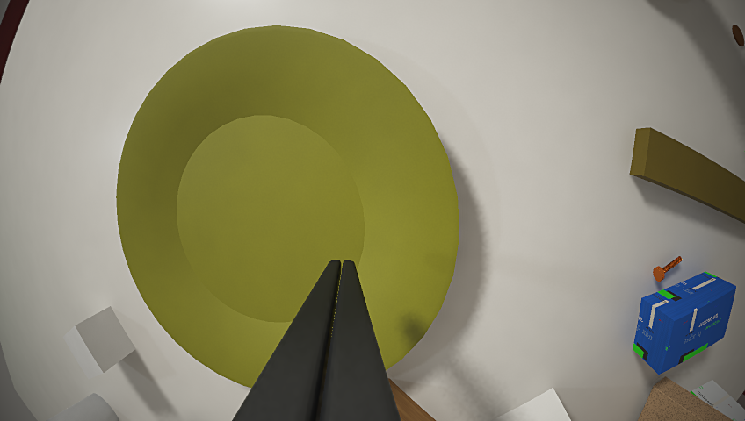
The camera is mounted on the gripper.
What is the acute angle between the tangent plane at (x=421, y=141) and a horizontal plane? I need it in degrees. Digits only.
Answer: 19
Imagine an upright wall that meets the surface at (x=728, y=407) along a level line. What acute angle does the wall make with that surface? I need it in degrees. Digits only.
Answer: 0
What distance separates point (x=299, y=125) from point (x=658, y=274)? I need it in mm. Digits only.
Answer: 226
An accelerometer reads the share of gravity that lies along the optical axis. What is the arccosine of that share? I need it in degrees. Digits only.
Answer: 11
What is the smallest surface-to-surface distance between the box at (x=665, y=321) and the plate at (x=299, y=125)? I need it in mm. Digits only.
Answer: 136
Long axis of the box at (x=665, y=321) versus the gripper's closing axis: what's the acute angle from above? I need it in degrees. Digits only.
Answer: 10
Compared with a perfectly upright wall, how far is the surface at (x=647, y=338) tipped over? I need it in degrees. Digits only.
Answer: 0
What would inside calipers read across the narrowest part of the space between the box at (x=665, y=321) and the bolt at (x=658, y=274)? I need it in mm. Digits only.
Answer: 10
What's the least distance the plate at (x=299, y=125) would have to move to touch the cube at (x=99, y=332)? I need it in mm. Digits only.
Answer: 77
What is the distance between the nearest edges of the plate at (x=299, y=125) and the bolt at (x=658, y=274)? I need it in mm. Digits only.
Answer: 138
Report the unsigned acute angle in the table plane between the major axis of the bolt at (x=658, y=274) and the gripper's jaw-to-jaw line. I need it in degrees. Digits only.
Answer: 23
